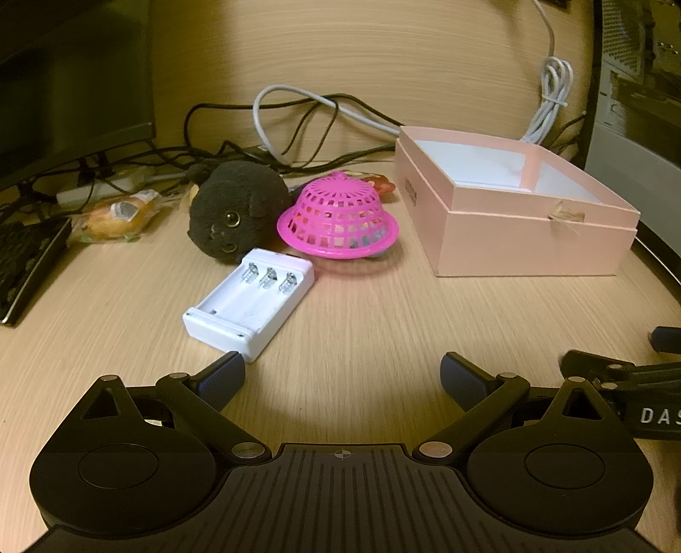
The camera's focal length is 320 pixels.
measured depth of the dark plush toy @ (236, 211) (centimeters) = 20.1
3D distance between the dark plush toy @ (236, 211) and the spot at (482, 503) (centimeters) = 20.4
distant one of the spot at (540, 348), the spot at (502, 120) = spot at (502, 120)
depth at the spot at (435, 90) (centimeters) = 31.8
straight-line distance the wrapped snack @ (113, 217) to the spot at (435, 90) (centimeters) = 37.1
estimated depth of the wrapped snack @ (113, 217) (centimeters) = 23.8
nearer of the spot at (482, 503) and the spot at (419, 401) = spot at (482, 503)
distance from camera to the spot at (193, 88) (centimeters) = 31.2
